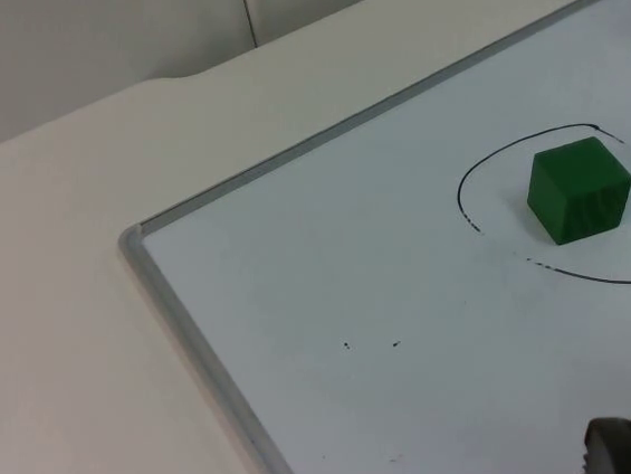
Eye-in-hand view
Q: To grasp the green cube, what opening width is needed? Use inches. Answer in JSON.
A: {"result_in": 2.9}
Q: Depth estimate for the whiteboard at (405,349), please. Use inches. Answer in JSON.
A: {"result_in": 17.9}
